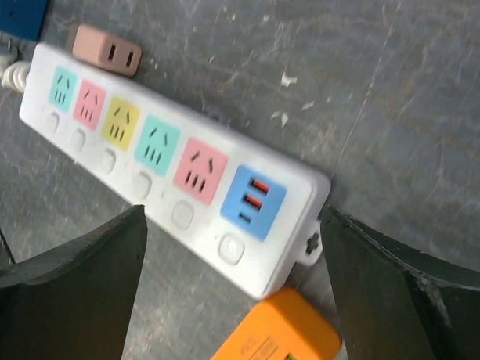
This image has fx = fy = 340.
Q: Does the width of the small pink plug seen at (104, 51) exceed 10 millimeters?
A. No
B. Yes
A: B
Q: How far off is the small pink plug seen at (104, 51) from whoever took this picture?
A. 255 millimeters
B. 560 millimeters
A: A
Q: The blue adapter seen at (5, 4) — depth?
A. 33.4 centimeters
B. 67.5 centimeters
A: A
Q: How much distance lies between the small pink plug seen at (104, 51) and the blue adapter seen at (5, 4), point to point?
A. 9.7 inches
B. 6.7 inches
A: B
